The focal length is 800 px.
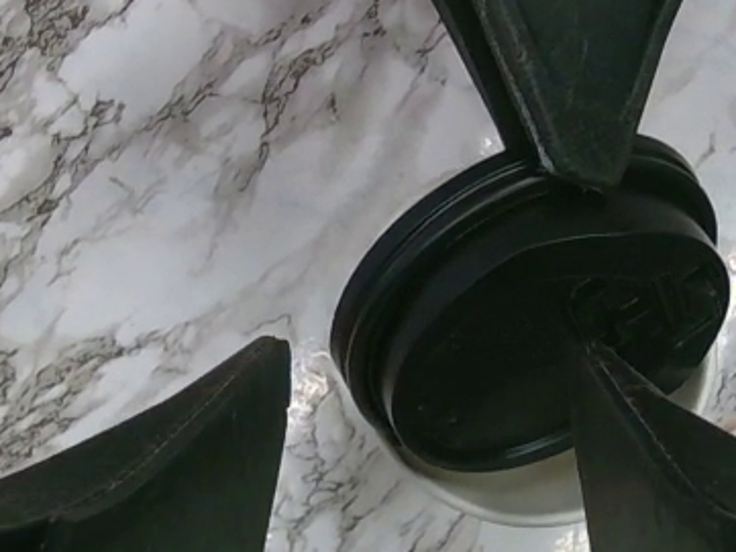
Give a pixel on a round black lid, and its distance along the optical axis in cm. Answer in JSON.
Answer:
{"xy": [488, 353], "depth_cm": 15.7}

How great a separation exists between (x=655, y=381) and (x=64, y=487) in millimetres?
129

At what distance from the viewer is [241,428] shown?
0.394 feet

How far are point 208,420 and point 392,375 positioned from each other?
0.055 meters

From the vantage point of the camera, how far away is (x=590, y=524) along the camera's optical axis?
0.127 metres

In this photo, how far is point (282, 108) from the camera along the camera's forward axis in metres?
0.313

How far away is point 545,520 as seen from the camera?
183 mm

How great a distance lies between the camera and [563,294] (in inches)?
6.00

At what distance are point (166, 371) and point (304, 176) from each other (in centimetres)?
8.8

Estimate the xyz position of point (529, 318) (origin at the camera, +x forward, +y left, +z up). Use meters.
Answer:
(0.154, -0.032, -0.008)

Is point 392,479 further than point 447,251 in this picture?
Yes

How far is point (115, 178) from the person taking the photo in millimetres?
311

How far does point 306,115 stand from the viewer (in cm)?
31.3

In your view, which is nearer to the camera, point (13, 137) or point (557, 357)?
point (557, 357)

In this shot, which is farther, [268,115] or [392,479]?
[268,115]

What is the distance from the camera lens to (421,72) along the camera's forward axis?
31.3cm

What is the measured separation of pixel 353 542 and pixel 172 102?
178mm

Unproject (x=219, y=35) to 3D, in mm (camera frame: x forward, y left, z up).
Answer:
(318, 57, 94)
